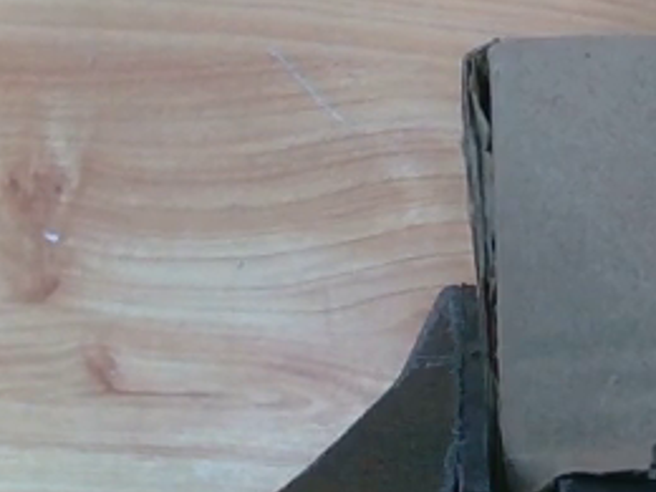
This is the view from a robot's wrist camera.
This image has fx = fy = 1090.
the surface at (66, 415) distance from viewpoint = 20.6 centimeters.
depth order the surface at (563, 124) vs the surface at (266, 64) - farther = The surface at (266, 64).
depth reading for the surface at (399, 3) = 20.4 centimeters.
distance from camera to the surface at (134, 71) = 21.1 centimeters.
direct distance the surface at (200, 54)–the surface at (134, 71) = 1.3 centimeters.
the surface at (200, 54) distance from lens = 20.9 centimeters.
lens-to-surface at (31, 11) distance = 21.6 centimeters.
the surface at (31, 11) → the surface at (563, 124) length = 14.2 centimeters.
